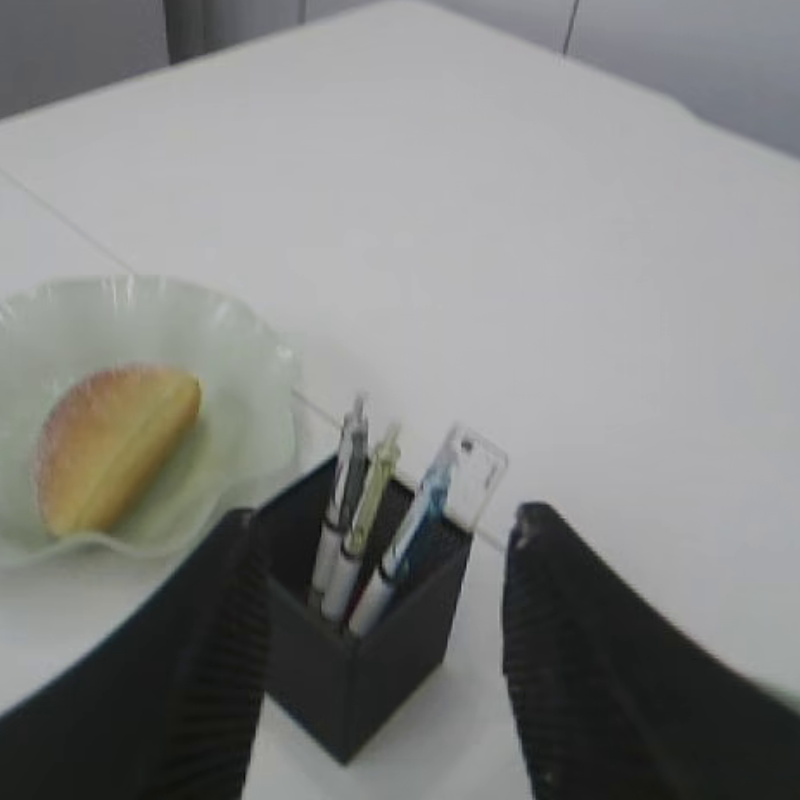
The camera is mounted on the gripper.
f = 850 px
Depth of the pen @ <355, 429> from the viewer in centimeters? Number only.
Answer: 36
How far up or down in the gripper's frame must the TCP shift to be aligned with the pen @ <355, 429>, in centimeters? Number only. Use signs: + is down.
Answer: 11
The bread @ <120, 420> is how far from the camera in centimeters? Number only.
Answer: 44
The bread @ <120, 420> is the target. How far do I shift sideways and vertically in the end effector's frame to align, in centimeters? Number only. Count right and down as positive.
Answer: (-13, 14)
